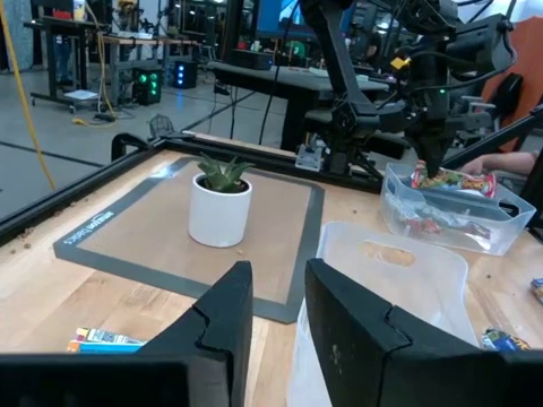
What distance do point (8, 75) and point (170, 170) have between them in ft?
18.643

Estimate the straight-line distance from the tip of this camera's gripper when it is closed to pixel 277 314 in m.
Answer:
0.272

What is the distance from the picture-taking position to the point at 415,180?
2.166ft

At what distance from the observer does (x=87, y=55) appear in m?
3.551

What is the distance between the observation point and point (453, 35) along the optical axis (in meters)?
0.555

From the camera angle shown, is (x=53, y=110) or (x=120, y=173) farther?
(x=53, y=110)

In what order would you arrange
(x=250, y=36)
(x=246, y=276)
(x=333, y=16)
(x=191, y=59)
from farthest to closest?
(x=191, y=59)
(x=250, y=36)
(x=333, y=16)
(x=246, y=276)

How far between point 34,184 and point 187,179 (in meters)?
2.140

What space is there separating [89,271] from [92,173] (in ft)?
0.791

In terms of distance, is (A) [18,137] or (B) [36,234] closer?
(B) [36,234]

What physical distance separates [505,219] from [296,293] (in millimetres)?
396

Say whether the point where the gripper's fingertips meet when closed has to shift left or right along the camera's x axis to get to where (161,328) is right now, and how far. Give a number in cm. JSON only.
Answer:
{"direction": "left", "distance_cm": 10.0}

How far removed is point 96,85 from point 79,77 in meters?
0.194

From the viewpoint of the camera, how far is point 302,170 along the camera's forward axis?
0.760 metres

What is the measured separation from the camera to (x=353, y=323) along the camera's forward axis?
72 millimetres

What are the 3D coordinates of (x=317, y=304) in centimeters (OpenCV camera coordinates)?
(1.1, 2.6, 9.4)

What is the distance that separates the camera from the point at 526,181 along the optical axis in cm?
72.3

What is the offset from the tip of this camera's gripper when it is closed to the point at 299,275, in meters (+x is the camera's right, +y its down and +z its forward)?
(0.031, 0.065, 0.327)

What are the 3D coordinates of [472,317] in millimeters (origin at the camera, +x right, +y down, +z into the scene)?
(224, 128, 426)

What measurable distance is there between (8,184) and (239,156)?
2150mm

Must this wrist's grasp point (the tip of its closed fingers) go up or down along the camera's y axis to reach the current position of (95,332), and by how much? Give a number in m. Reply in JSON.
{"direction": "down", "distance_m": 0.084}

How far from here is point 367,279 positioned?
0.421 meters

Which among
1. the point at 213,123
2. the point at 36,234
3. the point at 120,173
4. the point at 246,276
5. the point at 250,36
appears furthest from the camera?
the point at 213,123

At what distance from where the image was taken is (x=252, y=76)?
1.216m

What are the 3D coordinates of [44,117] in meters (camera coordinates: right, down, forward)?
(-2.316, -0.885, 3.551)

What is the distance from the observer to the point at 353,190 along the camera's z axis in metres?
0.739

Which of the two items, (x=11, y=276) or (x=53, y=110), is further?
(x=53, y=110)
